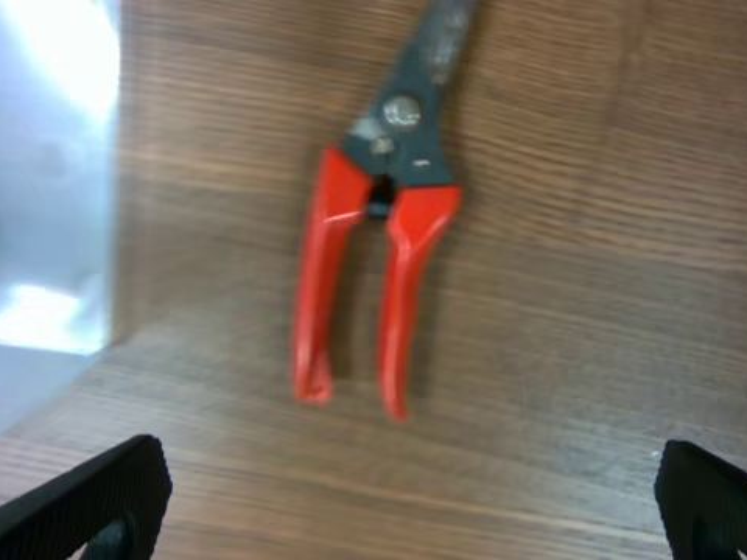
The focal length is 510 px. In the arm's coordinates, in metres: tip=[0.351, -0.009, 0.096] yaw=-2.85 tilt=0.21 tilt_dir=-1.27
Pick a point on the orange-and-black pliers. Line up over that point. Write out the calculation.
Orange-and-black pliers: pixel (385, 179)
Going straight down, the gripper lands at: (416, 313)
Gap right in the image ≈ -0.010 m
Gap up in the image ≈ 0.049 m
Image right, in the arm's axes = (cos(yaw), sin(yaw)) = (cos(-2.85), sin(-2.85)) = (-0.958, -0.287)
Image up, in the arm's axes = (-sin(yaw), cos(yaw)) = (0.287, -0.958)
Move = gap right · image right + gap up · image up = -0.010 · (-0.958, -0.287) + 0.049 · (0.287, -0.958) = (0.024, -0.044) m
Goal = tip + move = (0.351, -0.009) + (0.024, -0.044) = (0.375, -0.053) m
Length of the move = √(0.024² + (-0.044)²) = 0.050 m
Already lined up (within 0.02 m)? 0.050 ≥ 0.02, so no
